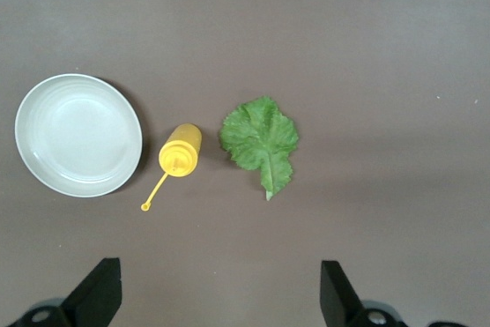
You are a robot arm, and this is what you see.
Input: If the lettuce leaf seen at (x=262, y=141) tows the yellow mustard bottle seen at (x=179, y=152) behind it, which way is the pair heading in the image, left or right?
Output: right
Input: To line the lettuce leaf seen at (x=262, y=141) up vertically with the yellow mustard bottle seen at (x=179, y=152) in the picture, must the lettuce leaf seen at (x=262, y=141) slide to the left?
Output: yes
